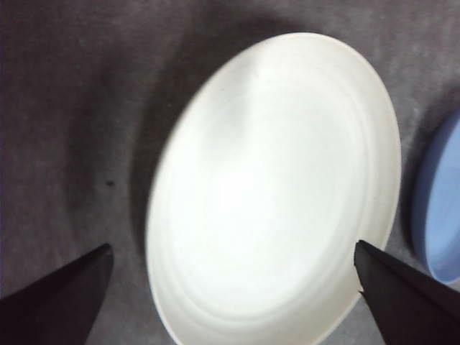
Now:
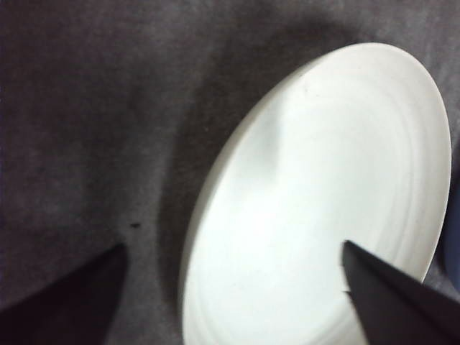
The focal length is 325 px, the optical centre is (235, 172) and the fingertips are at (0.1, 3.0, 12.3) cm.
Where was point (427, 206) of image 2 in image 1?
[382, 184]
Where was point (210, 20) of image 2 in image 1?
[169, 15]
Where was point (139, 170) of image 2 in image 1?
[111, 137]
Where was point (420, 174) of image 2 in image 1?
[373, 154]
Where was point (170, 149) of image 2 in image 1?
[138, 121]
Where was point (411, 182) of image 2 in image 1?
[366, 163]
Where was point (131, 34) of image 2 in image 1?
[102, 25]
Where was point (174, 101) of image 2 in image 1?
[140, 80]
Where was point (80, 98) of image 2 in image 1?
[62, 74]
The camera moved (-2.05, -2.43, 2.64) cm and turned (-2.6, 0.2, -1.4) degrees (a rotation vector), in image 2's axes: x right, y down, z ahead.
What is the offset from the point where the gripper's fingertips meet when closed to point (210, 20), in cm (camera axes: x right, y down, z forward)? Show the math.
Match in image 1: (169, 15)
Lens distortion: small
Without the rotation = (169, 15) rotated by (2.6, -0.2, 1.4) degrees = (170, -5)
Shift in x = 170 - 210 = -40 px
Pixels from centre = 170 - 235 = -65 px
Depth = (focal length * move right - pixels from centre * move ahead) / shift = (325 * (-2.05) - (-65) * 2.64) / (-40) = (-666.25 - (-171.6)) / (-40) = -494.65 / (-40) = 12.4 cm
Right of the camera = (x - centre x) * depth / focal length = (210 - 235) * 12.4 / 325 = -1.0 cm
Down from the camera = (y - centre y) * depth / focal length = (20 - 172) * 12.4 / 325 = -5.8 cm
From the fingertips = (right, down, depth) - fingertips = (-1.0, -5.8, 12.4) - (0.1, 3.0, 12.3) = (-1.1, -8.8, 0.1) cm
Is that point where the fingertips would close? no
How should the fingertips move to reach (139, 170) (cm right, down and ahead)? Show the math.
Match in image 1: (111, 137)
Lens distortion: small
Without the rotation = (111, 137) rotated by (2.6, -0.2, 1.4) degrees = (110, 119)
Shift in y = 119 - 170 = -51 px
Pixels from centre = 119 - 172 = -53 px
Depth = (focal length * move down - pixels from centre * move ahead) / shift = (325 * (-2.43) - (-53) * 2.64) / (-51) = (-789.75 - (-139.92)) / (-51) = -649.83 / (-51) = 12.7 cm
Right of the camera = (x - centre x) * depth / focal length = (139 - 235) * 12.7 / 325 = -3.8 cm
Down from the camera = (y - centre y) * depth / focal length = (170 - 172) * 12.7 / 325 = -0.1 cm
From the fingertips = (right, down, depth) - fingertips = (-3.8, -0.1, 12.7) - (0.1, 3.0, 12.3) = (-3.9, -3.1, 0.4) cm
Is that point where the fingertips would close? no
